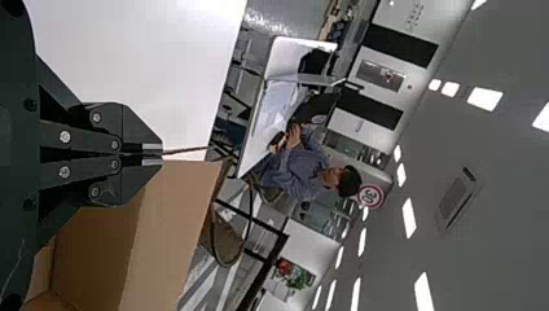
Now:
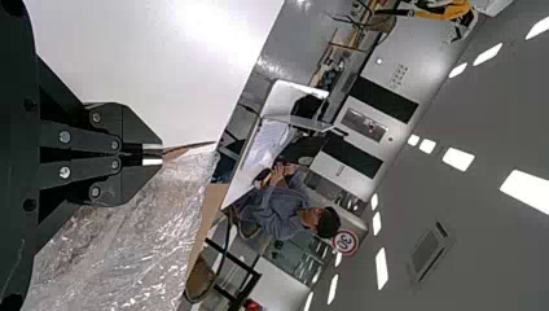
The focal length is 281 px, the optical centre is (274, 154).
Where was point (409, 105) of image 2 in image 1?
[428, 48]
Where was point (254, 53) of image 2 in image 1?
[240, 6]
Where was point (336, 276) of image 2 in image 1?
[364, 230]
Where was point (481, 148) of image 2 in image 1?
[509, 83]
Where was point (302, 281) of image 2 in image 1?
[332, 238]
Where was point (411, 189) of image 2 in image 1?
[434, 137]
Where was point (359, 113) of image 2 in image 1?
[374, 63]
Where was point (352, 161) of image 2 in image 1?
[371, 114]
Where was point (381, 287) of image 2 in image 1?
[409, 235]
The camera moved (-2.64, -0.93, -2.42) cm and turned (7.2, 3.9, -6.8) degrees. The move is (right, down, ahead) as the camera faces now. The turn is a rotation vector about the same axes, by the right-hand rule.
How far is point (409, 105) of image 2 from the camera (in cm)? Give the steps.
Same point in image 1: (428, 48)
Lens distortion: small
Without the rotation = (428, 48) rotated by (-7.2, -3.9, 6.8) degrees = (408, 106)
Disparity in x = 408 - 409 = -1 px, too small to triangulate
Estimated depth ≈ 972.0 cm
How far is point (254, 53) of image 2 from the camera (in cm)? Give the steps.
Same point in image 1: (240, 6)
Lens distortion: small
Without the rotation = (240, 6) rotated by (-7.2, -3.9, 6.8) degrees = (238, 44)
Disparity in x = 238 - 254 = -16 px
Pixels from centre = 238 - 274 = -36 px
Depth = (focal length × move right - pixels from centre × move ahead) / disparity = (281 × (-2.64) - (-36) × (-2.42)) / (-16) = (-741.84 - 87.12) / (-16) = -828.96 / (-16) = 51.8 cm
